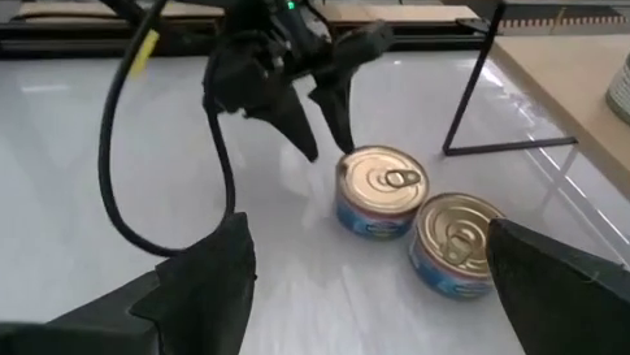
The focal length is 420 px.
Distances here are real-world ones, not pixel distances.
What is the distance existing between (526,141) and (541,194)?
94mm

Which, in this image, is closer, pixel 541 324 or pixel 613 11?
pixel 541 324

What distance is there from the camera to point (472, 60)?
0.652 m

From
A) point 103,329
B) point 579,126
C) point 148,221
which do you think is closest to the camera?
point 103,329

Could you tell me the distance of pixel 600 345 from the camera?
66 millimetres

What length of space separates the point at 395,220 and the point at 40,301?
28.1 cm

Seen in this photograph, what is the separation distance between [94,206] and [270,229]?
162 mm

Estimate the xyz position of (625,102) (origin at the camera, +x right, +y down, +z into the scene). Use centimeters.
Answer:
(22.4, -5.4, 28.8)

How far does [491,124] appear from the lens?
53.0 cm

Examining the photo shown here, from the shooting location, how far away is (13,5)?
0.613 meters

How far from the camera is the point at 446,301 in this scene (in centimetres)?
34.6

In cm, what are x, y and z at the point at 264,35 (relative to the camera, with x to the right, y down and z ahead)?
(-3.7, -10.5, 31.1)

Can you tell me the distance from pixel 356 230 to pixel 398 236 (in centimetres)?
3.9

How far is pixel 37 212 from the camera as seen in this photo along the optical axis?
38.4 centimetres

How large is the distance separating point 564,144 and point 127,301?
564 mm

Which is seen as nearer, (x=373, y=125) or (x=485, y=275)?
(x=485, y=275)

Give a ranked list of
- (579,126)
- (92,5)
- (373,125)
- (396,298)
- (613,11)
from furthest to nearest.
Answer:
(613,11)
(92,5)
(373,125)
(396,298)
(579,126)

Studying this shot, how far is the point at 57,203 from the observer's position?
0.392 meters

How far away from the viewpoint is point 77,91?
0.515 meters

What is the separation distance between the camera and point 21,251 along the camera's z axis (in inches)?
13.94

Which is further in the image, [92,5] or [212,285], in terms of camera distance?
[92,5]

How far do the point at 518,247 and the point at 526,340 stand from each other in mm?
20

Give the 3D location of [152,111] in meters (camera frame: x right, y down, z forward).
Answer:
(-0.189, -0.078, 0.499)
